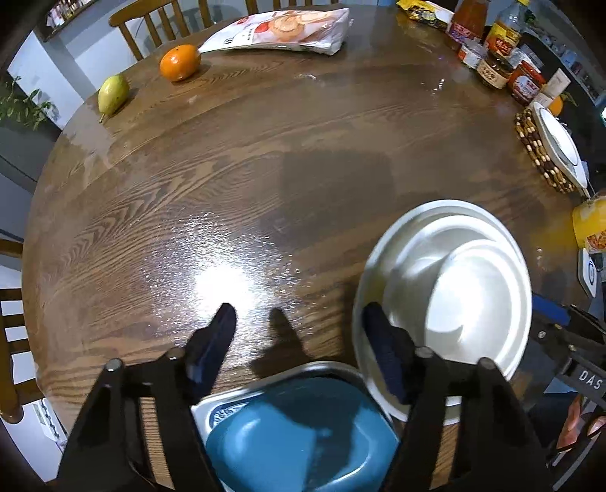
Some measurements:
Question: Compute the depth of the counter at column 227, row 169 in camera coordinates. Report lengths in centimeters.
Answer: 19.5 cm.

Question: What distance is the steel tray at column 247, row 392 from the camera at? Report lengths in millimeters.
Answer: 124 mm.

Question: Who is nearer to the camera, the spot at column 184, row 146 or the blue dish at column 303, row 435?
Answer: The blue dish at column 303, row 435.

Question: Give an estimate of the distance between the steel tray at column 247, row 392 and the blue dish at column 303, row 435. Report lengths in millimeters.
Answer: 56 mm.

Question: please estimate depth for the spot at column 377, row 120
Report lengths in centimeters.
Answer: 20.9 cm.

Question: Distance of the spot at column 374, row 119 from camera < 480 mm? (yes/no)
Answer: Yes.

